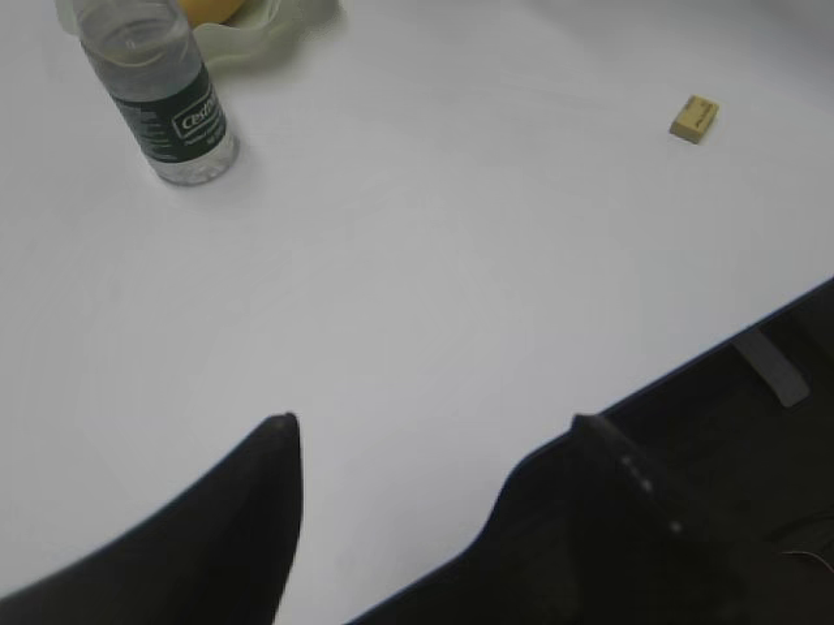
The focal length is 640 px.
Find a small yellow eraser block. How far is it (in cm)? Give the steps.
Pixel: (693, 120)
Endpoints: (682, 137), (707, 100)
Size in pixels = √((707 - 682)² + (137 - 100)²) = 45 px
Real size ≈ 3.2 cm
Depth = focal length × real size / size in pixels = 640 × 3.2 / 45 = 45.5 cm
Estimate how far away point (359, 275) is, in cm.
39.2
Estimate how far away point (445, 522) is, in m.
0.32
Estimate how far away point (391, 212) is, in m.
0.42
